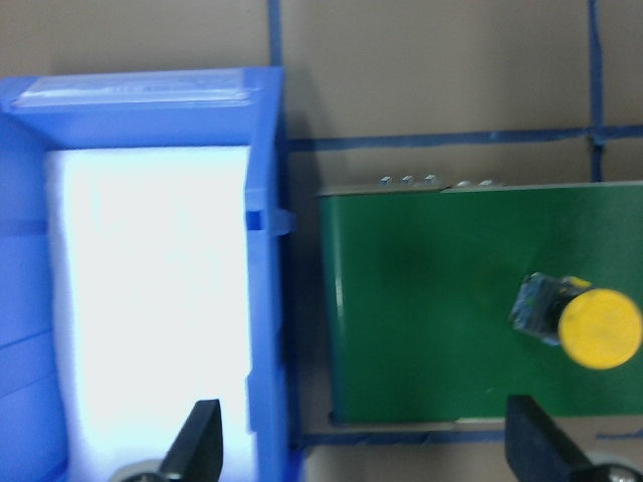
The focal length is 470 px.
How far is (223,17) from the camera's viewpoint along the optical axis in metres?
0.37

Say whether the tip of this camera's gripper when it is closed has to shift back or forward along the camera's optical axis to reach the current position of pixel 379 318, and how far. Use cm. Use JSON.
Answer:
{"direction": "forward", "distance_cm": 13.9}

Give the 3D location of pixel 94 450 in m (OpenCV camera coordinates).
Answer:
(-0.174, 0.158, 0.353)

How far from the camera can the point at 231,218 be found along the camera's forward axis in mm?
344

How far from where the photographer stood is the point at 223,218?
34.5 cm

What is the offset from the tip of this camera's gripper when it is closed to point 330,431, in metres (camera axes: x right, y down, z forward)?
(-0.008, 0.095, 0.217)

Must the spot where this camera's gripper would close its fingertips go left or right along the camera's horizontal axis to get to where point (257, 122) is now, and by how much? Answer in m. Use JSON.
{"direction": "left", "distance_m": 0.052}

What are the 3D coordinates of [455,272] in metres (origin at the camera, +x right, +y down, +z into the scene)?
(0.084, 0.019, 0.297)

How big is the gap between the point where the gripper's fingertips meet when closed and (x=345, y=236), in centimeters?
15.1

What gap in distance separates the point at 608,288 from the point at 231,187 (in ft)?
0.86

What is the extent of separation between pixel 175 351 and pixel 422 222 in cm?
20.5

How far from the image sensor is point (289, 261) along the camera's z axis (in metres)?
0.37

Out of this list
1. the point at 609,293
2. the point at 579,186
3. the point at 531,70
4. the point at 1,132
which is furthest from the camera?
the point at 531,70

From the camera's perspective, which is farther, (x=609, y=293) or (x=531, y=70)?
(x=531, y=70)

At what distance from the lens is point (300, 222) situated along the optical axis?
372 millimetres

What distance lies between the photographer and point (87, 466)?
0.35 metres

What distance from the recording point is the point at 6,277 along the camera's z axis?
1.028 feet

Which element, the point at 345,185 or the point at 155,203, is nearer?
the point at 155,203

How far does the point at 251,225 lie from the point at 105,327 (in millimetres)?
186

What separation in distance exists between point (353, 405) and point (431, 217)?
131 mm

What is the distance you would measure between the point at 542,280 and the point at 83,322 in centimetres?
32.5

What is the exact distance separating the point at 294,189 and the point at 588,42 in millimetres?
253

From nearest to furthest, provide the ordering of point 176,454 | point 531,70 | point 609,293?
1. point 176,454
2. point 609,293
3. point 531,70

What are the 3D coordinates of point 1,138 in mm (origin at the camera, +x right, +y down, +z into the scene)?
(-217, -71, 312)

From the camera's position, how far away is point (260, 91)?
0.991 ft

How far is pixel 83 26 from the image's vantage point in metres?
0.38

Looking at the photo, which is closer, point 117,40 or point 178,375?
point 178,375
